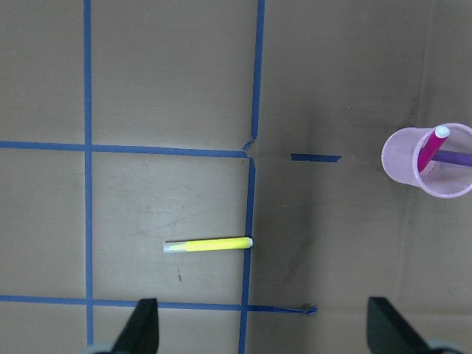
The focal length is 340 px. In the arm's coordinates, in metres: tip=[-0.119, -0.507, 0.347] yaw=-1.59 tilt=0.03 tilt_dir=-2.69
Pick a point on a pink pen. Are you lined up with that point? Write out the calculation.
Pink pen: at (439, 136)
Going straight down, the gripper lands at: (243, 186)
Gap right in the image ≈ 0.223 m
Gap up in the image ≈ 0.073 m
Image right, in the arm's axes = (cos(yaw), sin(yaw)) = (cos(-1.59), sin(-1.59)) = (-0.019, -1.000)
Image up, in the arm's axes = (-sin(yaw), cos(yaw)) = (1.000, -0.019)
Move = gap right × image right + gap up × image up = 0.223 × (-0.019, -1.000) + 0.073 × (1.000, -0.019) = (0.069, -0.224) m
Goal = tip + move = (-0.119, -0.507) + (0.069, -0.224) = (-0.050, -0.731) m
Distance to move = √(0.069² + (-0.224)²) = 0.234 m
Lined up (within 0.02 m)? 0.234 ≥ 0.02, so no
